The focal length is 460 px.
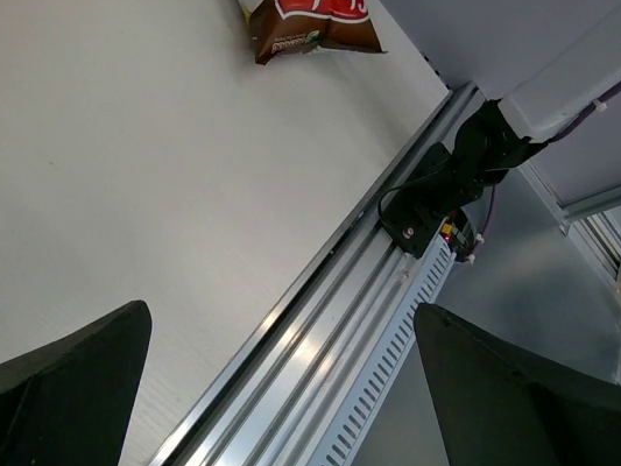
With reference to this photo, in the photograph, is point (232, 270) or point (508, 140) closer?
point (232, 270)

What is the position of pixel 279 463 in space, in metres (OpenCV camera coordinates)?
(-0.026, 0.193, 0.371)

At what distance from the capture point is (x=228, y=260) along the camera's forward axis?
1.341 feet

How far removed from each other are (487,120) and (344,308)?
252 mm

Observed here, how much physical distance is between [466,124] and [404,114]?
14.5 centimetres

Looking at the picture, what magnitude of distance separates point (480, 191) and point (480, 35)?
344 millimetres

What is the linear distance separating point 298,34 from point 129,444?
1.406 ft

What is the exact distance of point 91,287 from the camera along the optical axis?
1.088ft

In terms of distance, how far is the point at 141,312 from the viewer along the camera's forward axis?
13.6cm

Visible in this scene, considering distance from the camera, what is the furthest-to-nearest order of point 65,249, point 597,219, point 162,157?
point 597,219 > point 162,157 > point 65,249

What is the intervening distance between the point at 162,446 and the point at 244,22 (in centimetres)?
44.7

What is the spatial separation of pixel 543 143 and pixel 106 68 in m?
0.437

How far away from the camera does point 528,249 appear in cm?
72.9

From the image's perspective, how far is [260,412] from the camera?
377 millimetres

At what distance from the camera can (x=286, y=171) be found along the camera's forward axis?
0.485 m

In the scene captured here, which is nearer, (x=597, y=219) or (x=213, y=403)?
(x=213, y=403)

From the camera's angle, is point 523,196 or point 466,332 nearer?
point 466,332

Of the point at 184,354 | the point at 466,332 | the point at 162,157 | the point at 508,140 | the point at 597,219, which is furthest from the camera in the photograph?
the point at 597,219

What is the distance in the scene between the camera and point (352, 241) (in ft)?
1.673

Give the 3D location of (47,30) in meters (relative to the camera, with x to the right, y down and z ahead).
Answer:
(-0.223, -0.172, 0.379)

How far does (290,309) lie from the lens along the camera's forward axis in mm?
433

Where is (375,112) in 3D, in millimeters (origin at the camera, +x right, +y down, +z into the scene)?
(86, -160, 614)

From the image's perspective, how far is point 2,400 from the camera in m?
0.068
